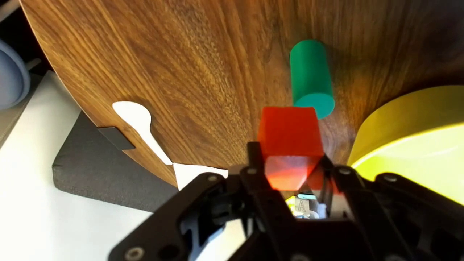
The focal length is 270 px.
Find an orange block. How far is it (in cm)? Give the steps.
Location: (290, 132)
Opposite edges: (262, 152), (321, 141)
Size in the image = √((321 - 262)² + (152 - 141)²) = 60 px
Physical size ≈ 3.2 cm
Depth = focal length · physical size / size in the image = 270 · 3.2 / 60 = 14.4 cm
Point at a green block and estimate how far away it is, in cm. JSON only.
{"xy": [310, 74], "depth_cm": 18.9}
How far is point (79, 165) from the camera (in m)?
1.336
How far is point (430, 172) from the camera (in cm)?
32.6
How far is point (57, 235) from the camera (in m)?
1.395
